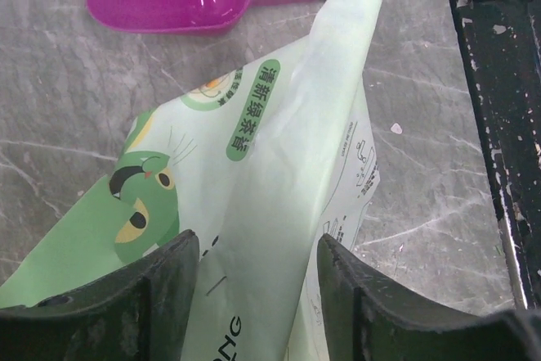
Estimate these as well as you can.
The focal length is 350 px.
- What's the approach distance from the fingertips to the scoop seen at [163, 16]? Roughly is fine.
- Estimated 0.19 m.
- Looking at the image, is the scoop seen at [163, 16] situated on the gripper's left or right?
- Left, I think.
